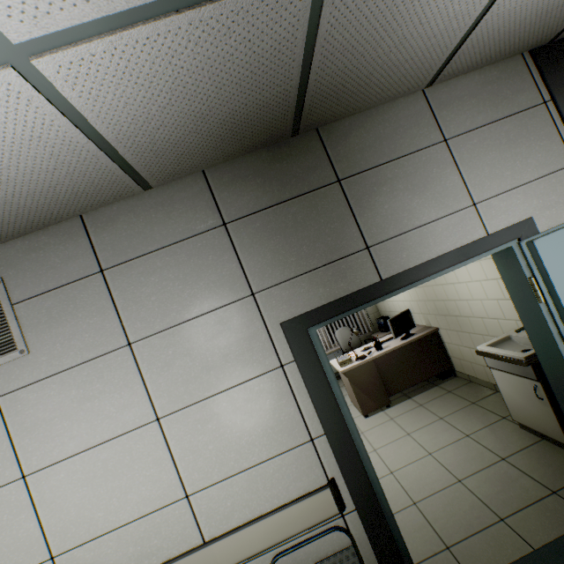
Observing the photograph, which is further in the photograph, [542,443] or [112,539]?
[542,443]

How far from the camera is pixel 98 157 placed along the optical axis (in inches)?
52.9

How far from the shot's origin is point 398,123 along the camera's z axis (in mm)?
1947

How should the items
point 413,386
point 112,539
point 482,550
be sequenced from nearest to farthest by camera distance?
point 112,539
point 482,550
point 413,386

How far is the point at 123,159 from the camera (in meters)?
1.45

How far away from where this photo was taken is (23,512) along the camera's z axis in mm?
1632

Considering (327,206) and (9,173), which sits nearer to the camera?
(9,173)

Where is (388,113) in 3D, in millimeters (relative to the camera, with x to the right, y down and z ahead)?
(734, -1166, 1949)

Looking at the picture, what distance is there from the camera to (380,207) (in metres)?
1.89

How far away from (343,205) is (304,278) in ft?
1.81

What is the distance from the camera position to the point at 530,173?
77.8 inches

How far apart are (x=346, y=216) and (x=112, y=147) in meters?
1.36

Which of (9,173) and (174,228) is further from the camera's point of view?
(174,228)

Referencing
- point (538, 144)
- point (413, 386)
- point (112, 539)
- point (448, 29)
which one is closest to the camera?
point (448, 29)

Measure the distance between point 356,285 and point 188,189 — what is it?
1.26 meters

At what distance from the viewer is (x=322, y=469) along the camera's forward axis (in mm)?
1746

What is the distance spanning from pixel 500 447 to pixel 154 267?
3.79 meters

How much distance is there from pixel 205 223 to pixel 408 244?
52.9 inches

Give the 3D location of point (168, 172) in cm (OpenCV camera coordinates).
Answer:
(-68, -66, 169)

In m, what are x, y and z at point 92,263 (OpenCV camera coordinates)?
(-1.18, -0.12, 1.76)

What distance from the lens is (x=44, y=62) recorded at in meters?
0.87

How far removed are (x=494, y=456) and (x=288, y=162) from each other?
138 inches

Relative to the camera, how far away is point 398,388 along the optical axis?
4676 mm
